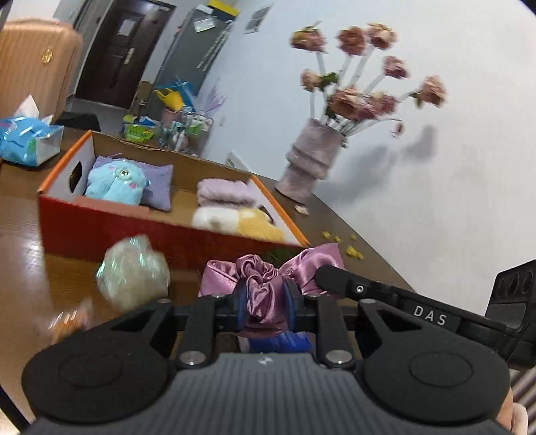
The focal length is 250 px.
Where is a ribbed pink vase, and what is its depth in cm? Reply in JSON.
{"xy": [311, 156], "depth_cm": 67.1}
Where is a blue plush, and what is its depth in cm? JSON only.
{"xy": [118, 181], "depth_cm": 29.1}
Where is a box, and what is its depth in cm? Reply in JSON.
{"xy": [80, 227], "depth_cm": 19.1}
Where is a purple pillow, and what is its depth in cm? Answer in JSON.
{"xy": [155, 195], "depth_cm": 35.4}
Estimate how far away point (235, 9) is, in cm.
224.3
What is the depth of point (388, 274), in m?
0.601
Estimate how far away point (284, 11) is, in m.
1.409
